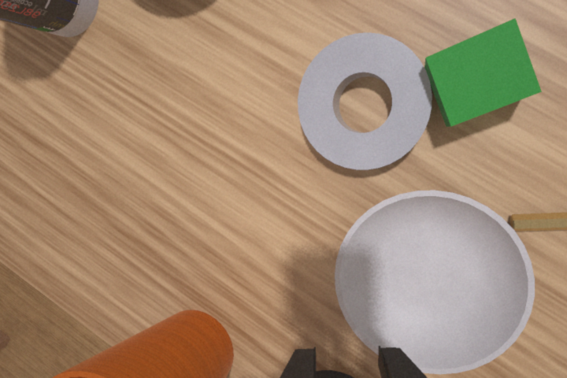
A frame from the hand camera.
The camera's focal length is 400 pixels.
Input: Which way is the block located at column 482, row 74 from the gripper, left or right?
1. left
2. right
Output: 2. right
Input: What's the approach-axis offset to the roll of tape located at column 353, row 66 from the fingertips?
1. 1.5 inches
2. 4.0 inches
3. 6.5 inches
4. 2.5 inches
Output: 2. 4.0 inches
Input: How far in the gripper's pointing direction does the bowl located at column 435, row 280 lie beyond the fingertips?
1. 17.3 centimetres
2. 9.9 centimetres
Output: 2. 9.9 centimetres
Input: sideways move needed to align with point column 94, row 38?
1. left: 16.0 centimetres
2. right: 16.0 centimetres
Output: 1. left: 16.0 centimetres
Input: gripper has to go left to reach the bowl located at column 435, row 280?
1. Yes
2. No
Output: 2. No
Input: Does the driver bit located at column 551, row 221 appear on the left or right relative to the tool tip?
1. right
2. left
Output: 1. right
